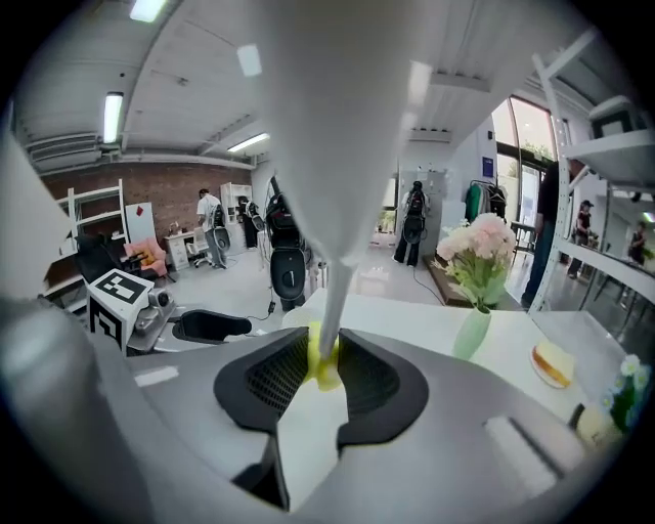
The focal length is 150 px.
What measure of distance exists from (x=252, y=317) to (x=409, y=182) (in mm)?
3586

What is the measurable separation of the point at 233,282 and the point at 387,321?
234.4cm

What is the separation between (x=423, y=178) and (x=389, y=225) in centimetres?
139.4

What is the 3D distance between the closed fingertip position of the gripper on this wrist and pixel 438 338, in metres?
0.369

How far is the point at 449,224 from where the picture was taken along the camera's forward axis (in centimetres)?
269.8

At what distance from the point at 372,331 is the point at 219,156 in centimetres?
496.0

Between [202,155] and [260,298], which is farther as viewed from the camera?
[202,155]

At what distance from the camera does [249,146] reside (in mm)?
3216

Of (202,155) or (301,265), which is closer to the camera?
(301,265)

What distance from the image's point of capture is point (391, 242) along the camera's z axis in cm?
344.7

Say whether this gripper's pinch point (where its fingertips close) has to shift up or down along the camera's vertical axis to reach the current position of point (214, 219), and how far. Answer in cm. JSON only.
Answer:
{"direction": "up", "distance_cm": 69.1}

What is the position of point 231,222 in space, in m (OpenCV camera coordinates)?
(-2.616, -0.915, 3.743)

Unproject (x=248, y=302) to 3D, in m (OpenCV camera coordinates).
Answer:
(-0.950, 0.550, 1.671)

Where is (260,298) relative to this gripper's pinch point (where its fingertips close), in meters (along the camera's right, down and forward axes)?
(-0.824, 0.465, 1.662)

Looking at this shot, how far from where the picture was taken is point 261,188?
4.157 m

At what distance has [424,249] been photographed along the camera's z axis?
305.0 centimetres

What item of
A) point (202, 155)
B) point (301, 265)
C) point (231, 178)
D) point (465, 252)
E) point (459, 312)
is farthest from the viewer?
point (231, 178)

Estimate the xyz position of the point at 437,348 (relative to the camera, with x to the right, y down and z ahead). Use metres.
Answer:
(0.247, 0.209, 0.274)

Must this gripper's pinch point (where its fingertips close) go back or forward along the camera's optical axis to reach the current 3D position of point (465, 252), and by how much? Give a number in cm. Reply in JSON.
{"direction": "forward", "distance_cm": 10.4}

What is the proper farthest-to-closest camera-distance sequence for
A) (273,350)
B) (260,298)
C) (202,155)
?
(202,155), (260,298), (273,350)

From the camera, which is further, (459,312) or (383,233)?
(383,233)

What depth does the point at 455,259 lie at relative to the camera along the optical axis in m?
0.223

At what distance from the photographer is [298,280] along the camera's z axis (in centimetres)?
123.6

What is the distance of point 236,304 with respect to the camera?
5.326 ft

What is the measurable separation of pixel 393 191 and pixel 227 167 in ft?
14.979

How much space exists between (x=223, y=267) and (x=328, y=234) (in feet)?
10.624

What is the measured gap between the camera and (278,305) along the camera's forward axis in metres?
1.643
